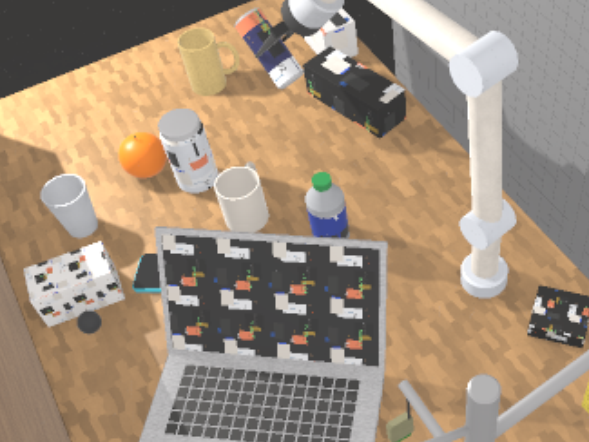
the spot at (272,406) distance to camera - 114 centimetres
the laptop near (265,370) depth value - 118 centimetres
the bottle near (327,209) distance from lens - 125 centimetres
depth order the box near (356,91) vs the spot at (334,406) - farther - The box near (356,91)
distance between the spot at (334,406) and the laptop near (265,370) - 12 centimetres
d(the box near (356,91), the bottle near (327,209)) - 31 centimetres
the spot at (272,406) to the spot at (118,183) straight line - 56 centimetres
